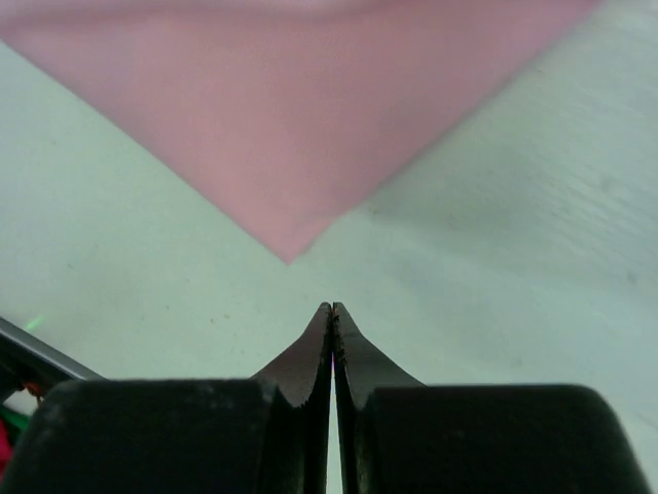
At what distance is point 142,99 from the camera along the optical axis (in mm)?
173

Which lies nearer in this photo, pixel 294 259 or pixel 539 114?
pixel 539 114

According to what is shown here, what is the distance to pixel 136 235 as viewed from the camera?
232 millimetres

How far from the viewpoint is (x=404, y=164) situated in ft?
0.474

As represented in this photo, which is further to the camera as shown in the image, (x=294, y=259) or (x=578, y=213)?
(x=294, y=259)

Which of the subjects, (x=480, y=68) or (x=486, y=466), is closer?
(x=486, y=466)

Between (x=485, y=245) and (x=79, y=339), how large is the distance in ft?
1.141

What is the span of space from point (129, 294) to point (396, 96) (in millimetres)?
229

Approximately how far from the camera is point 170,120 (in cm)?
17.5

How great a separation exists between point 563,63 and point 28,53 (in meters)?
0.220

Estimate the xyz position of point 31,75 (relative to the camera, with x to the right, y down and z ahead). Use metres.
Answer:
(-0.146, -0.085, 0.191)

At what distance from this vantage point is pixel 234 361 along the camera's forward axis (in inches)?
10.70

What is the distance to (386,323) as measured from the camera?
7.80 inches

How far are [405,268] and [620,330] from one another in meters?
0.086

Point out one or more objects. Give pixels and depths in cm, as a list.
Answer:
- t-shirt (288, 124): 15.4 cm

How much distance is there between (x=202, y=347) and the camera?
27.8cm

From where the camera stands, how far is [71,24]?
0.165 metres

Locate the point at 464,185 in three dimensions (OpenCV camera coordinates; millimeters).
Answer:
(45, -24, 143)
